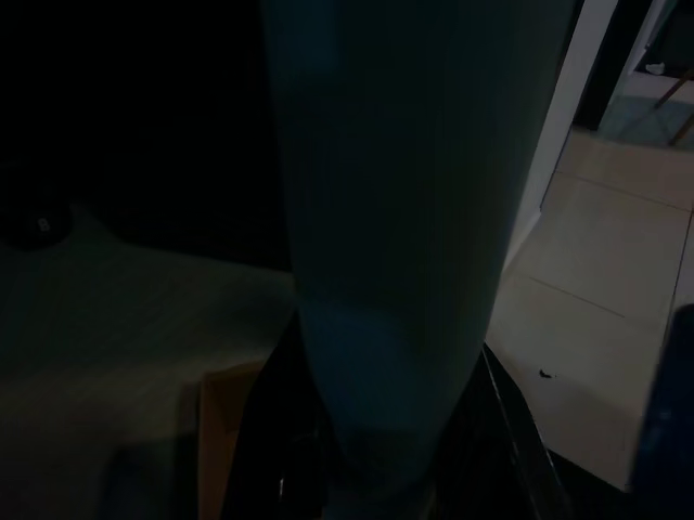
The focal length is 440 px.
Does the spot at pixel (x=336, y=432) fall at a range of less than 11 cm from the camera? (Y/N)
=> Y.
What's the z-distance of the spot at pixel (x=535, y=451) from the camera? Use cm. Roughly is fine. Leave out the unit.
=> 6
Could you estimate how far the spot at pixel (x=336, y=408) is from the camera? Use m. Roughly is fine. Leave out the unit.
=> 0.06
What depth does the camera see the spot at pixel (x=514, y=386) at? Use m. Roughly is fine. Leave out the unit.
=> 0.07
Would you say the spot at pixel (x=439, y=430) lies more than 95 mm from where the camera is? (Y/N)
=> N.
